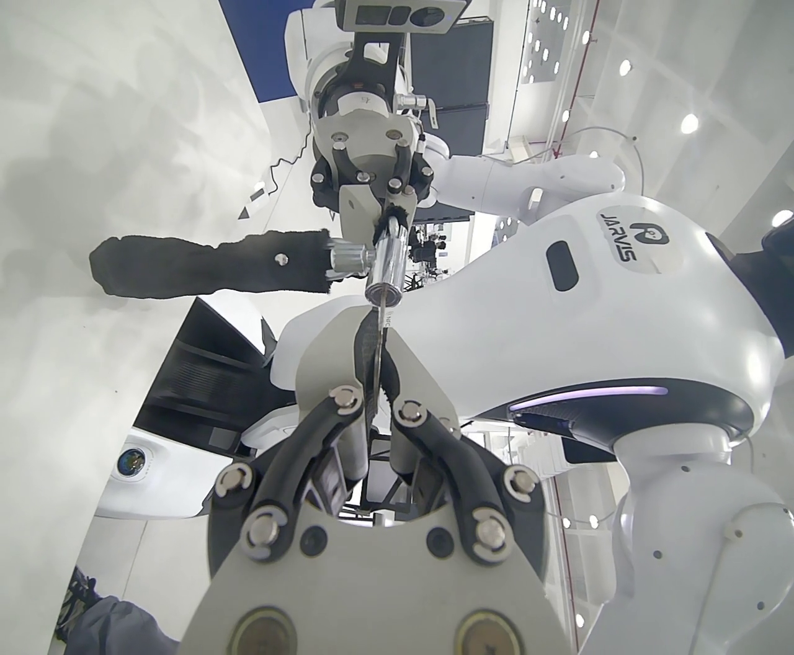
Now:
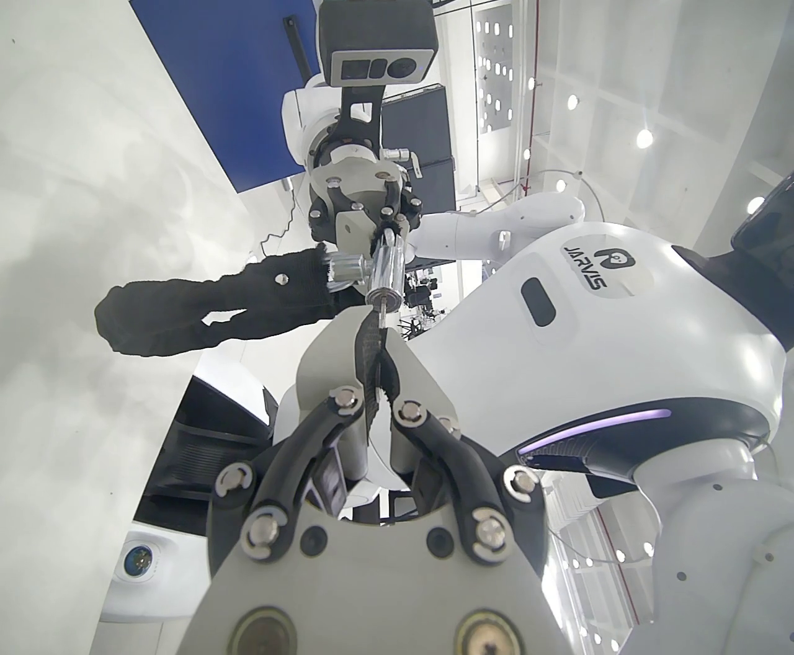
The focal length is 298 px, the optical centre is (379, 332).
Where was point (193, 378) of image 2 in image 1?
[197, 299]
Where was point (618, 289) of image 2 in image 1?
[647, 265]
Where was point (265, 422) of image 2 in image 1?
[261, 351]
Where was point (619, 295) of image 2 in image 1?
[646, 271]
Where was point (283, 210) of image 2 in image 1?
[297, 133]
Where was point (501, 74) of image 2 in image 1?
[555, 20]
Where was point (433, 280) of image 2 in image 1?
[442, 238]
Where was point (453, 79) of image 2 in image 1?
[502, 15]
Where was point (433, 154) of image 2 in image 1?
[467, 97]
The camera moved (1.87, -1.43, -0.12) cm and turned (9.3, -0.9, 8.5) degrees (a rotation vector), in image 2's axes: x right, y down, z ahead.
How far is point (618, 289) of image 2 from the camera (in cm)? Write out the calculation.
Match in image 1: (647, 265)
Lens distortion: too large to triangulate
Estimated depth: about 25.8 cm
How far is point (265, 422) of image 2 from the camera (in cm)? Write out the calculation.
Match in image 1: (261, 351)
Lens distortion: small
With the camera's turn undone = (261, 351) rotated by (-9.3, 0.9, -8.5) degrees = (271, 418)
Parallax in x = 271 - 265 = 6 px, too small to triangulate
Estimated depth: about 89.0 cm
